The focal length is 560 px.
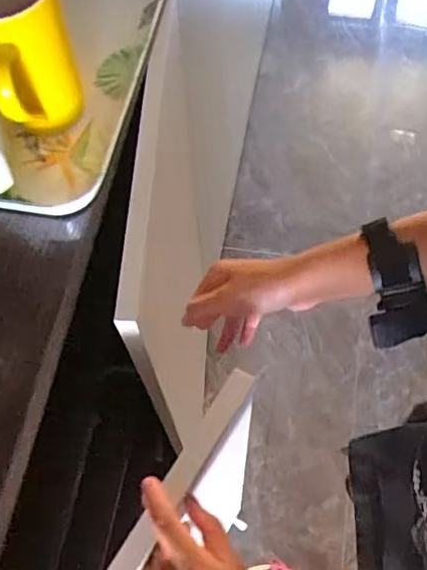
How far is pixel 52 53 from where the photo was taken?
445 mm

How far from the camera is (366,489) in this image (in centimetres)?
50.8

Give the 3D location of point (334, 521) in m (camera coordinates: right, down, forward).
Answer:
(0.284, 0.556, 1.292)

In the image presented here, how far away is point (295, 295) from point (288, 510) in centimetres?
98.5

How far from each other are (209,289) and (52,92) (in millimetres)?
205

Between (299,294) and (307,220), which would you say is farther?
(307,220)

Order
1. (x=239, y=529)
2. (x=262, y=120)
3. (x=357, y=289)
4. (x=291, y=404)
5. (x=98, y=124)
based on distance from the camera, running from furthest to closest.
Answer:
(x=262, y=120) > (x=291, y=404) > (x=239, y=529) > (x=98, y=124) > (x=357, y=289)

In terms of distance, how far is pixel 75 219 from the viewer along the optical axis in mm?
484

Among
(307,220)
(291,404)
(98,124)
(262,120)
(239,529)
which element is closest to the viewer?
(98,124)

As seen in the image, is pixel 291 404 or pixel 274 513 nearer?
pixel 274 513

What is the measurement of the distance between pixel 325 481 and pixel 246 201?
2.528 feet

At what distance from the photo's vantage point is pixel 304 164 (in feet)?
5.718

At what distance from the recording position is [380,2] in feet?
8.058

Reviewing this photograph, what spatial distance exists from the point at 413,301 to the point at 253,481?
982 mm

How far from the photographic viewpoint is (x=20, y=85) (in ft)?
1.469

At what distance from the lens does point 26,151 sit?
50.3 centimetres

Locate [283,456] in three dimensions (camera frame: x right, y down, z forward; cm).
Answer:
(17.1, 41.7, 134.1)

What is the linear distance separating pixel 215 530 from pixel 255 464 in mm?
972

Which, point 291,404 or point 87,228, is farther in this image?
point 291,404

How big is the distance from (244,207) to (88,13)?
3.151ft

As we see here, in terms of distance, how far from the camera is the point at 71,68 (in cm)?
46.7

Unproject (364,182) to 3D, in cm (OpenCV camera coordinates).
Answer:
(42.4, -28.6, 160.8)

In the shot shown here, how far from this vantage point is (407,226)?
1.393 feet
